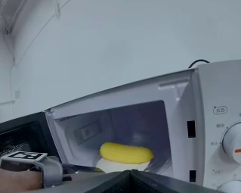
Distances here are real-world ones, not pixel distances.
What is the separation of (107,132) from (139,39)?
1.917ft

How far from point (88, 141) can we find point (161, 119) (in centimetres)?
26.8

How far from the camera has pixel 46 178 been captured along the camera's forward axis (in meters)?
0.12

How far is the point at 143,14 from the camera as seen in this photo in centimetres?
65.7

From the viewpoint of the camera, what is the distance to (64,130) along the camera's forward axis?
28.5cm

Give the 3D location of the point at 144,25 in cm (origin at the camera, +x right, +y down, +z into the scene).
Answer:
(14.3, -45.4, 66.5)

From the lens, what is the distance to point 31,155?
0.15m

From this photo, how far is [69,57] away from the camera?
1.00 meters

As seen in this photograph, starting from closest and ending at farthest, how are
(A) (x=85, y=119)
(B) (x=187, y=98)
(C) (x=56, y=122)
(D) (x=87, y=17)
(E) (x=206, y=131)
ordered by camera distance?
(E) (x=206, y=131) → (B) (x=187, y=98) → (C) (x=56, y=122) → (A) (x=85, y=119) → (D) (x=87, y=17)

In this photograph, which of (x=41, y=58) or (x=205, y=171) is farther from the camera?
(x=41, y=58)

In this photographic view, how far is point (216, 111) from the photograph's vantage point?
80 mm

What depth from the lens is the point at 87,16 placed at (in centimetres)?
86.6

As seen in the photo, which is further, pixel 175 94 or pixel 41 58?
pixel 41 58

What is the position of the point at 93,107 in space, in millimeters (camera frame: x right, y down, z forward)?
(-45, 18, 187)

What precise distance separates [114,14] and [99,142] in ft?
2.75

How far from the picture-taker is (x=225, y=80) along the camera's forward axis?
75 mm

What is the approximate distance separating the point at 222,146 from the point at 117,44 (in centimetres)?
80.8
